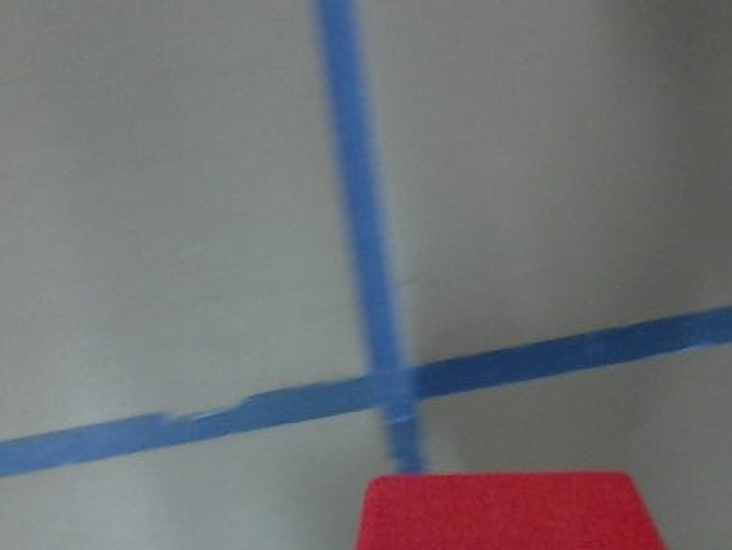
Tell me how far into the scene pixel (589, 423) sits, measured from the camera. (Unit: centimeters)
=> 23.1 cm
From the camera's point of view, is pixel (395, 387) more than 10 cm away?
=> Yes
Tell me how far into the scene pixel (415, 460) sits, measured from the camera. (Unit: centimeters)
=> 23.7 cm
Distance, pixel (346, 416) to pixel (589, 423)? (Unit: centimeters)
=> 6.9 cm
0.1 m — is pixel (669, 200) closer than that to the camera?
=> No
